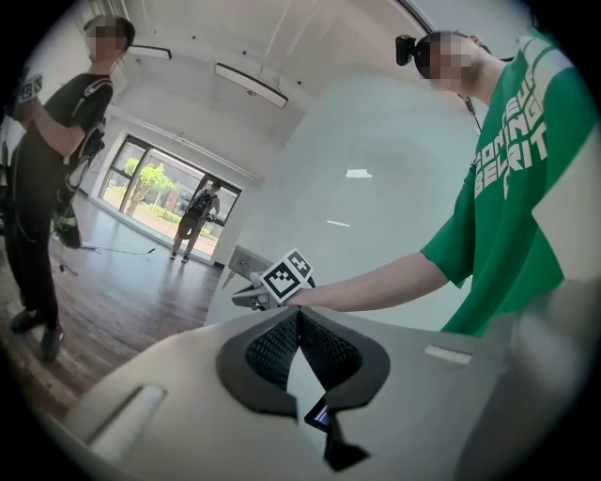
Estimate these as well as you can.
Prompt: In terms of distance from the camera, does the point at (258, 154) exceed the point at (384, 254)? (yes/no)
Response: yes

Prompt: The point at (266, 161) to the point at (217, 236), how far? Answer in metres. Digits only.
Response: 1.97

Prompt: I want to know how far the point at (258, 154) is from the point at (230, 166). Answer in metres. Digits only.
Response: 0.65

Prompt: Tell me the distance from the camera to the point at (230, 166). Answer in metres. Digits only.
Response: 2.58

Prompt: Give me the depth of the point at (236, 213). Answer in metres. Digits only.
Response: 2.82

